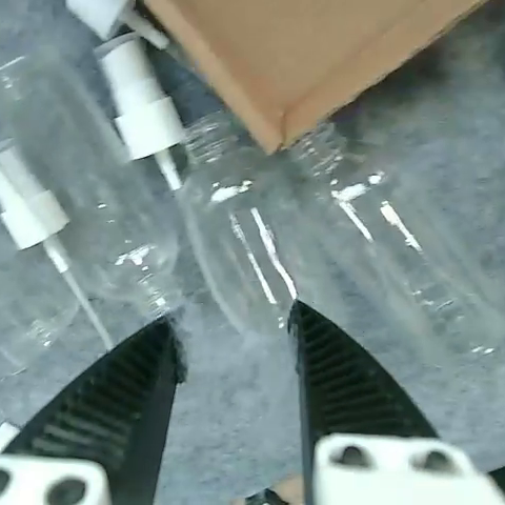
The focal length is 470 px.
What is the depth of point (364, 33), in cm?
17.2
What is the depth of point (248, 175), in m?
0.197
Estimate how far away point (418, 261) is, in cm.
21.1
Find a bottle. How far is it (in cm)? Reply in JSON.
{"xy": [385, 236], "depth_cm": 20.7}
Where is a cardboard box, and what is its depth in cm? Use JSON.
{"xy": [285, 62], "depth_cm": 17.7}
